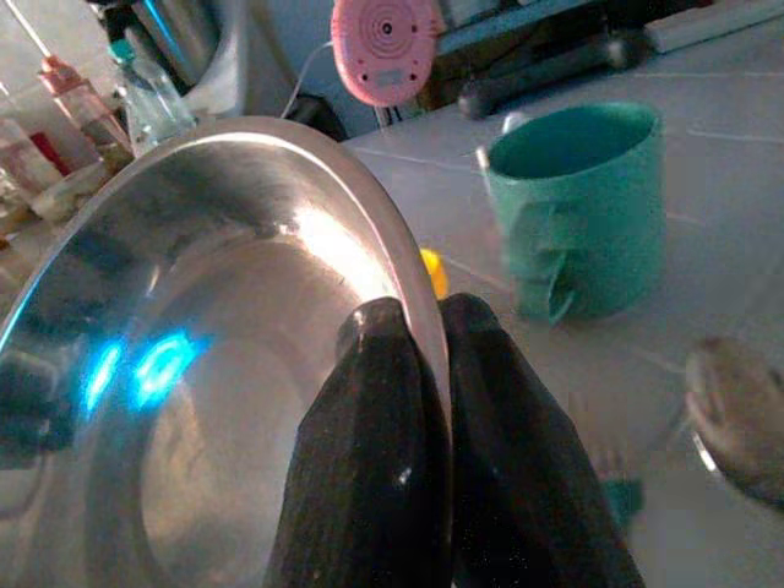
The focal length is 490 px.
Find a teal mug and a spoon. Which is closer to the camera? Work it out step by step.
Teal mug: at (576, 221), depth ≈ 21.1 cm
Spoon: at (735, 418), depth ≈ 18.6 cm
Depths: 18.6 < 21.1
Closer: spoon
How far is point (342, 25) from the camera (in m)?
0.55
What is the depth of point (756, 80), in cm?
39.8
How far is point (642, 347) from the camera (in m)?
0.23
